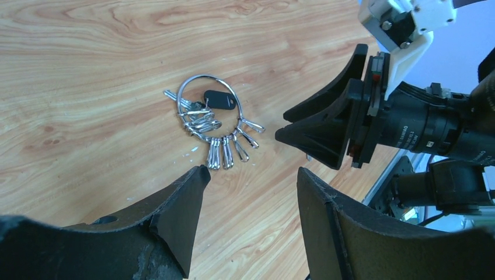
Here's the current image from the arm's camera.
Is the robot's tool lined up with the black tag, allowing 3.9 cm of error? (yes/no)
No
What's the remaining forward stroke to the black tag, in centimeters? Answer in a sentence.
Moving straight along its axis, the tool tip reaches the level of the black tag after 14.5 cm.
